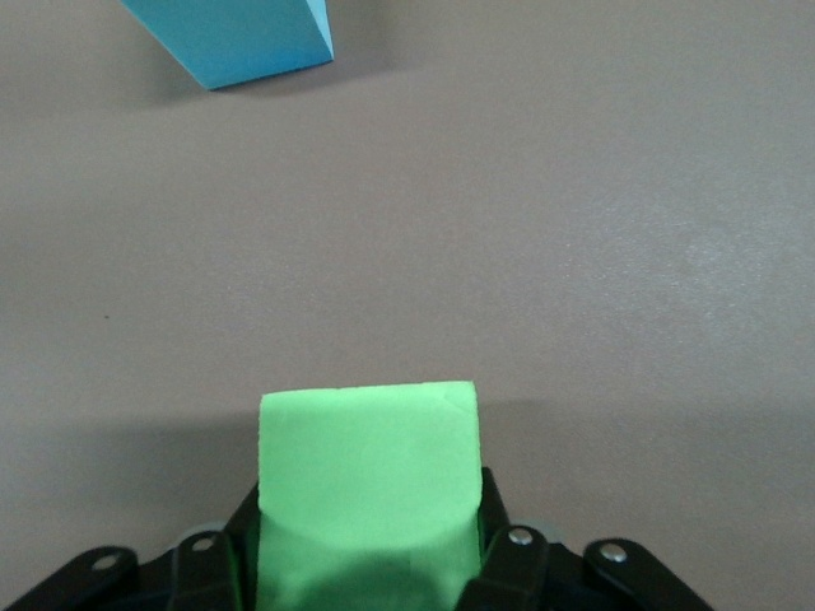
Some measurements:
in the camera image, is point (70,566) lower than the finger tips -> Yes.
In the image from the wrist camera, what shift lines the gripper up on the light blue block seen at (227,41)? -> Shift 2.2 inches left and 6.1 inches up.
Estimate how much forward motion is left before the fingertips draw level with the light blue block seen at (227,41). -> Looks like 1.4 inches.
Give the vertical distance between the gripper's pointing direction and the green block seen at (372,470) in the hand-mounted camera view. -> The green block seen at (372,470) is 0.9 inches up.
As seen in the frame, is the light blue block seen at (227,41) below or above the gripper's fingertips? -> In the frame, the light blue block seen at (227,41) is above the gripper's fingertips.
